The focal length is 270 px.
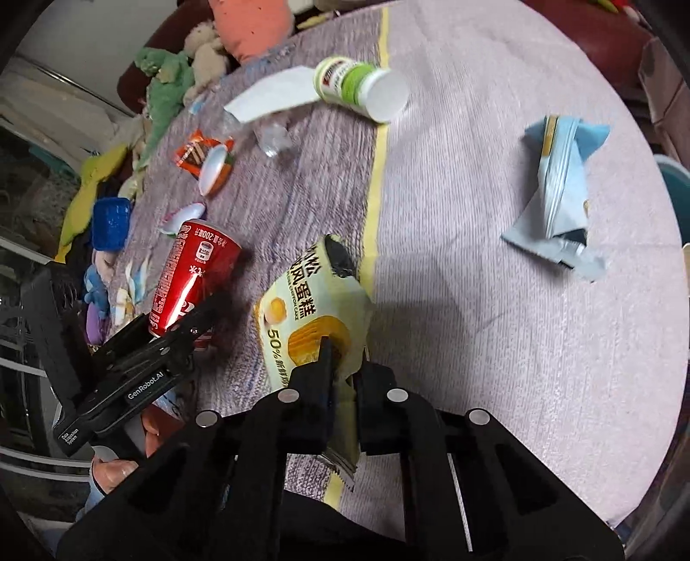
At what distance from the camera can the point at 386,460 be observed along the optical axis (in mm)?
132

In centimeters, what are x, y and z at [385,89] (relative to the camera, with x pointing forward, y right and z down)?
(17.3, 3.6, -15.3)

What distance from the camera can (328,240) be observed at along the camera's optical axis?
0.15 m

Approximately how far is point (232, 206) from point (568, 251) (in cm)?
30.1

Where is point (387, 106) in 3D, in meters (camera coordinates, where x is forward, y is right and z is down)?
(0.189, 0.039, -0.145)

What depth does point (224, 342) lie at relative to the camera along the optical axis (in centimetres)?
21.4

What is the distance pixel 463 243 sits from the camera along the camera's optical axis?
0.485 ft

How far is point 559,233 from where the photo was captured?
0.310 ft

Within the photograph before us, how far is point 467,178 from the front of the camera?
6.13 inches

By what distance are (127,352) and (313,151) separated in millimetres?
247

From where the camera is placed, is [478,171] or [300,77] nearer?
[478,171]

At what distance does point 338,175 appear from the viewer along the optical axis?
0.693 feet

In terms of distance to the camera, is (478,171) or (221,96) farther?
(221,96)

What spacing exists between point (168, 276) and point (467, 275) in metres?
0.20

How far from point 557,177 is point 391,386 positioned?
4.84 inches

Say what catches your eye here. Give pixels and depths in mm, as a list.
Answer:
- table [474, 215]: 148 mm
- yellow cake wrapper [314, 311]: 131 mm
- blue wrapper [560, 194]: 91 mm

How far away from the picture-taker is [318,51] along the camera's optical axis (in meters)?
0.31

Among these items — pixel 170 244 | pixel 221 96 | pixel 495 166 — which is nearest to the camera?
pixel 495 166
